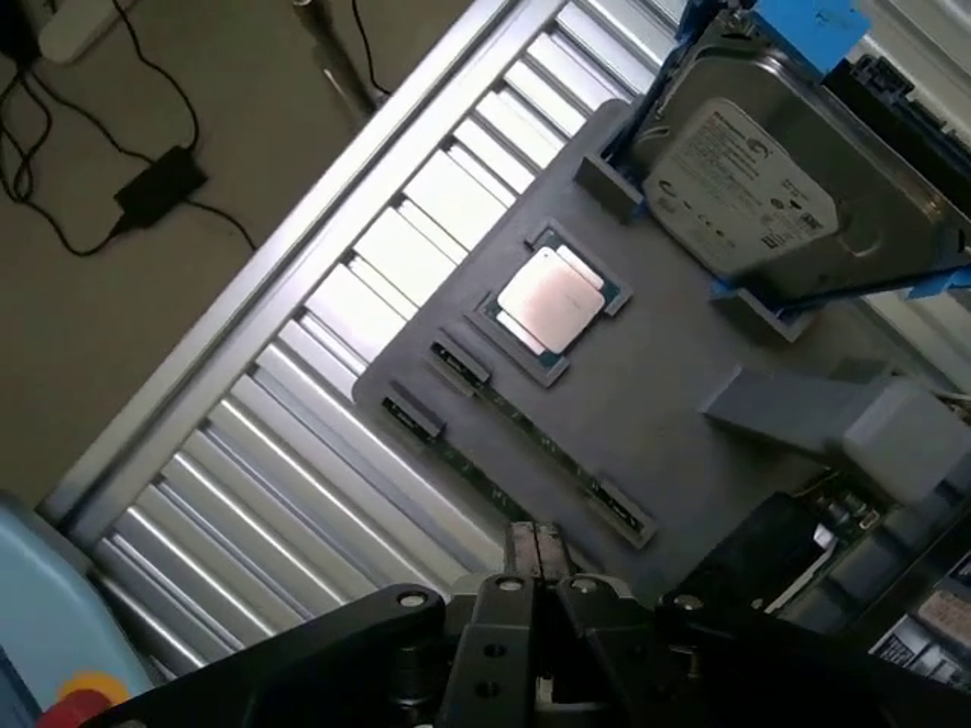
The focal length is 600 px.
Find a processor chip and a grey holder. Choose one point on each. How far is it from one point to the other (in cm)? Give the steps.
Processor chip: at (551, 299), depth: about 29.1 cm
Grey holder: at (885, 428), depth: about 16.8 cm
Difference in the image plane: about 9.6 cm
Depth difference = 29.1 - 16.8 = 12.3 cm
Total distance = sqrt(difference in the image plane^2 + depth difference^2) = sqrt(9.6^2 + 12.3^2) = 15.6 cm
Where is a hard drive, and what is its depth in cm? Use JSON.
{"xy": [807, 188], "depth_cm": 18.7}
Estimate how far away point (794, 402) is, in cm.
22.5
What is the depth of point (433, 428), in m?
0.29
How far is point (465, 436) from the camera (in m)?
0.31
